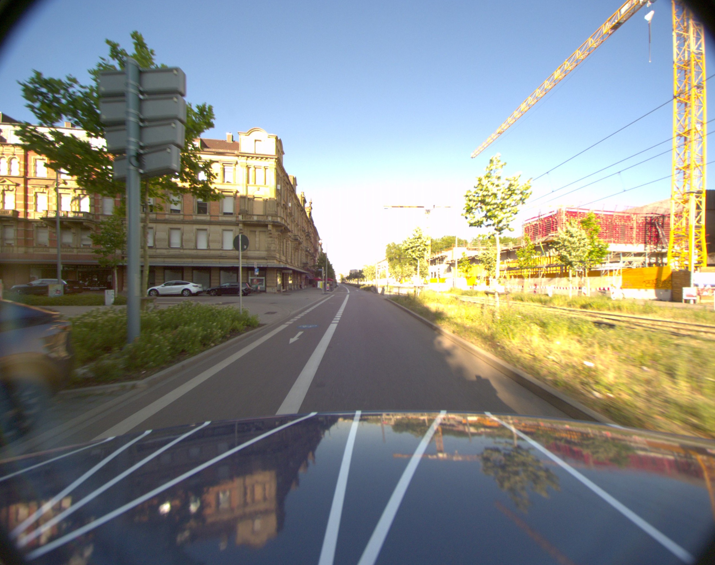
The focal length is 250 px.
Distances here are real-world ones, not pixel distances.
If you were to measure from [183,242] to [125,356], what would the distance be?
2961 cm

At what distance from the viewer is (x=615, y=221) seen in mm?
37690

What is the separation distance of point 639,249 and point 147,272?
6797 cm

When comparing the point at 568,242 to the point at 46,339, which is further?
the point at 568,242

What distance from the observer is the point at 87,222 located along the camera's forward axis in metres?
26.4

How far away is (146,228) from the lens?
92.6ft

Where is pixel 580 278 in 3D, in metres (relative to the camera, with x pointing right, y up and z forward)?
(23.98, 0.72, 27.13)

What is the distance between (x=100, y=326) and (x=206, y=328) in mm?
2036

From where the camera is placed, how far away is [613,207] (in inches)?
1463

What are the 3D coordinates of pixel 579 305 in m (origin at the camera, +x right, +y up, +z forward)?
(12.98, -1.19, 14.76)

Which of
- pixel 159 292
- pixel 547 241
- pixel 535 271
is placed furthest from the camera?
pixel 535 271

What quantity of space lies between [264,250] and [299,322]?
2222cm

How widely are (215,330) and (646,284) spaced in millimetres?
34653

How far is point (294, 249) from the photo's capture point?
4402 cm

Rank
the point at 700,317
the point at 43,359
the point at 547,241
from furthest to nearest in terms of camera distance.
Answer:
the point at 547,241, the point at 700,317, the point at 43,359

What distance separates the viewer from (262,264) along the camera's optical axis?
98.1ft

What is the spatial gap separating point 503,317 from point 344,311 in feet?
26.0

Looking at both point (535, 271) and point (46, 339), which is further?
point (535, 271)

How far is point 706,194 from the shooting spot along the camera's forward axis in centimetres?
3837

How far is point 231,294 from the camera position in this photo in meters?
25.3

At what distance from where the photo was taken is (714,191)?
38355mm

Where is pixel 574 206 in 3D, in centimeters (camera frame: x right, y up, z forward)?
(3062, 1122, 3562)

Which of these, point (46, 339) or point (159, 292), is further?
point (159, 292)
